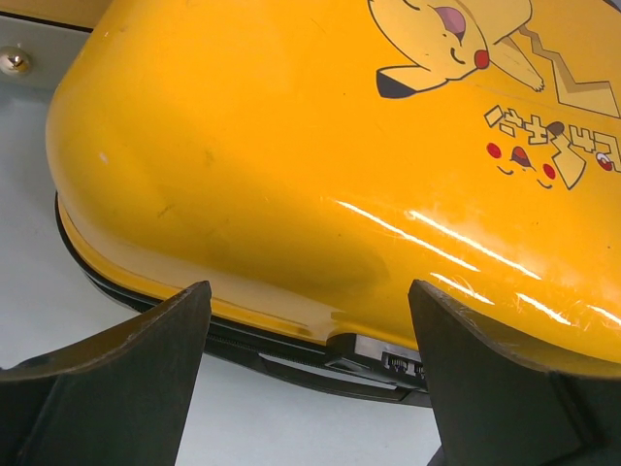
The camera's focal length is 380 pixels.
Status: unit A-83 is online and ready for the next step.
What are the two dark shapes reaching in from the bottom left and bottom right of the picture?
Gripper fingers

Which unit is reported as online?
A-83

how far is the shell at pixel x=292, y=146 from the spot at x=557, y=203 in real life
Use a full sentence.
Measured in 3D, the distance from the spot at x=557, y=203 to the shell at pixel x=292, y=146 is 13.0 cm.

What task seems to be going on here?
Handling a hard-shell case near its latch

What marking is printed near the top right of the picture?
A cartoon Pikachu with closed eyes and red cheeks is printed there, with lettering below it.

